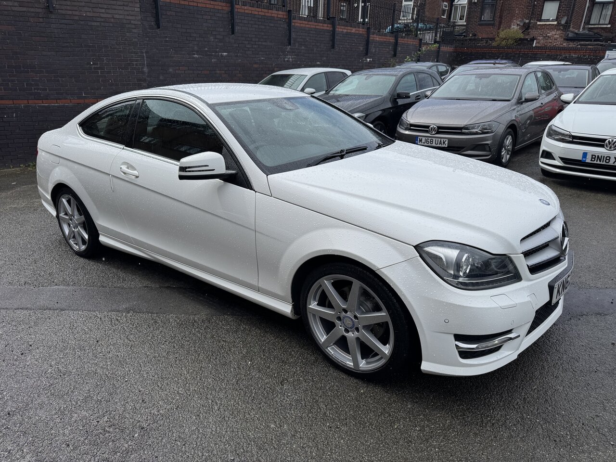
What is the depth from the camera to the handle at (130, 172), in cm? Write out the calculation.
Opposite edges: (119, 167), (139, 175)
True size parallel to the image plane: about 13.8 cm
Size in the image = sqrt((139 - 119)^2 + (175 - 167)^2) = 22 px
Focal length: about 430 px
Depth = focal length * true size / size in the image = 430 * 13.8 / 22 = 269.7 cm
